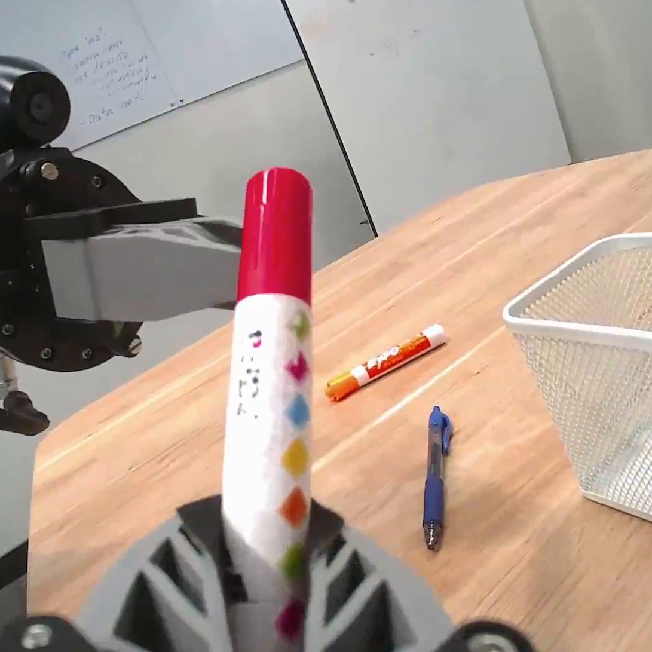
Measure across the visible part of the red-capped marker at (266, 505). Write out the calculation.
True size ≈ 1.8 cm
Opposite edges: (220, 505), (312, 505)
Size in the image = 312 - 220 = 92 px
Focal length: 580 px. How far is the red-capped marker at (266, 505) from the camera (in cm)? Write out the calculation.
Distance = focal length · true size / size in the image = 580 · 1.8 / 92 = 11.3 cm
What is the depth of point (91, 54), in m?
1.889
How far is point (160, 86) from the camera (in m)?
2.011
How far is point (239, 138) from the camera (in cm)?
216.8
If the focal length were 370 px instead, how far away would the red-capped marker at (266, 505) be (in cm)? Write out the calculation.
Distance = focal length · true size / size in the image = 370 · 1.8 / 92 = 7.2 cm
